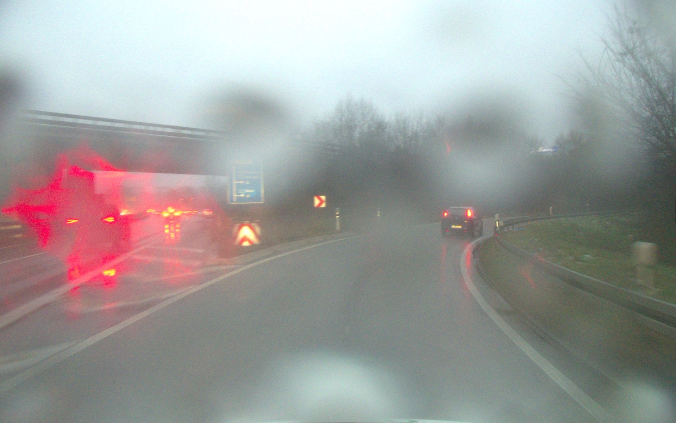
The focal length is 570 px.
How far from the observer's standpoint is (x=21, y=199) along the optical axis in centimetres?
3689

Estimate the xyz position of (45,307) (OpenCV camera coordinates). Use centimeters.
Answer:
(-462, 146, 882)

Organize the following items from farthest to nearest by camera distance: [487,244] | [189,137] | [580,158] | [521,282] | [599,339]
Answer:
[189,137] > [580,158] > [487,244] > [521,282] > [599,339]

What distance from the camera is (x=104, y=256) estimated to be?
2088 cm

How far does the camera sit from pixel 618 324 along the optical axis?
592 cm

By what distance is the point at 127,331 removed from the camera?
22.4 feet

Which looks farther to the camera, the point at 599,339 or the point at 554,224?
the point at 554,224

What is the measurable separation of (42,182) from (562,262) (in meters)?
41.8

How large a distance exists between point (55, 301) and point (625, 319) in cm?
850

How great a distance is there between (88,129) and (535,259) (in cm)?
3513

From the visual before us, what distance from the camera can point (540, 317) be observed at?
27.3 ft

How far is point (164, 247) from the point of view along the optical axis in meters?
21.1

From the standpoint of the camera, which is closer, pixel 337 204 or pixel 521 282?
pixel 521 282

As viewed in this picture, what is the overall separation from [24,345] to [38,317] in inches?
103

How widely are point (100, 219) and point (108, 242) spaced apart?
0.87m

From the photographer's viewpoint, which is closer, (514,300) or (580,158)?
(514,300)

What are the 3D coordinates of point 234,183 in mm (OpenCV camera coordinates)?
(-7877, -1691, 41104)

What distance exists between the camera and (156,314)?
791 cm

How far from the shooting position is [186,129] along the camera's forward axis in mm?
40058

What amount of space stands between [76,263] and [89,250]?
638 mm

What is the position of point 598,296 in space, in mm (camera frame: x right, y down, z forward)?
(2666, 878, 5938)

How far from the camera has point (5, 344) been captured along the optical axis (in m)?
6.36

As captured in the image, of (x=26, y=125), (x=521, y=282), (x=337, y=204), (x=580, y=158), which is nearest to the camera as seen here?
(x=521, y=282)
